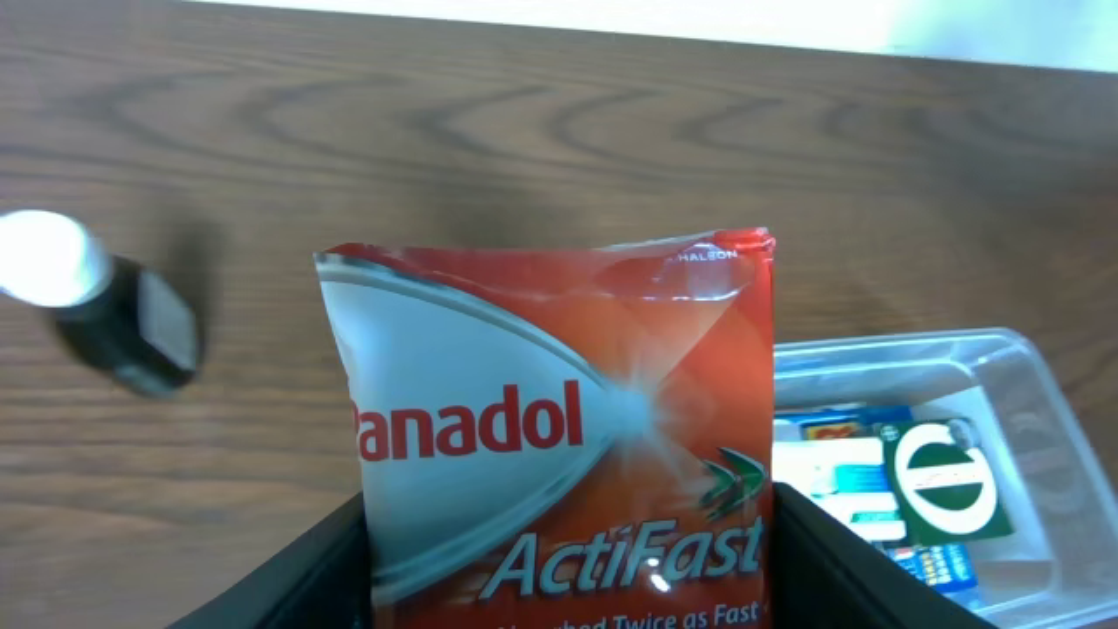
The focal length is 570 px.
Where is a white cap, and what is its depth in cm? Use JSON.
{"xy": [56, 262], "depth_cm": 19.4}
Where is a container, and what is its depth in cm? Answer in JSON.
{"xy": [1045, 568], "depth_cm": 26.3}
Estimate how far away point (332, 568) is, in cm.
7.0
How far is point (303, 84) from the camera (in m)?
0.379
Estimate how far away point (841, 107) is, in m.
0.491
